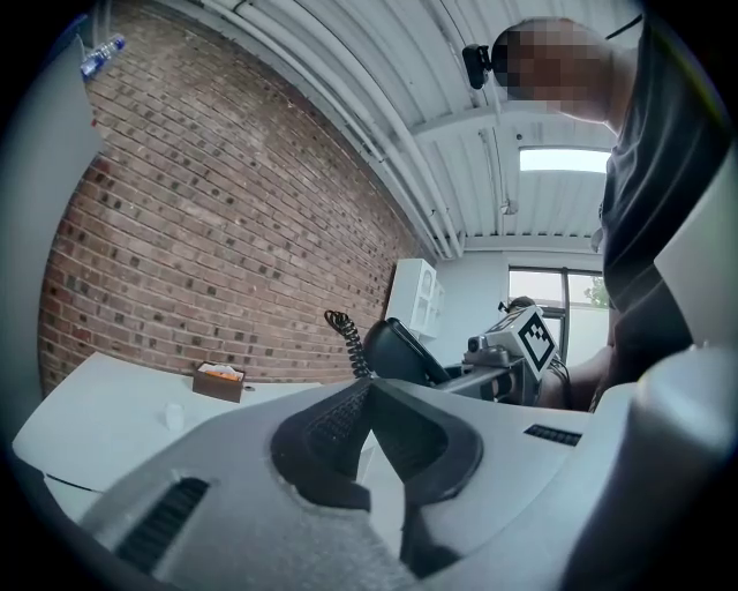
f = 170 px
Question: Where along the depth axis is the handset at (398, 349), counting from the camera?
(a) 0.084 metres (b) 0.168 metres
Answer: b

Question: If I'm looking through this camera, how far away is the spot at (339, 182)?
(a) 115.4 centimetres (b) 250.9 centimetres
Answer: a

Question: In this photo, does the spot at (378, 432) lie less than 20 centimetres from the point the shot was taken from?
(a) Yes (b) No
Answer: a

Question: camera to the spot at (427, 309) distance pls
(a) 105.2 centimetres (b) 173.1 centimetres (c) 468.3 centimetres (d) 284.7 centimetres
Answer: b

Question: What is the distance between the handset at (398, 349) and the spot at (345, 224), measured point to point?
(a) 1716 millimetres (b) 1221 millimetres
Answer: b

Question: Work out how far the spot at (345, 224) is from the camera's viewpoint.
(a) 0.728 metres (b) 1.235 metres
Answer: b

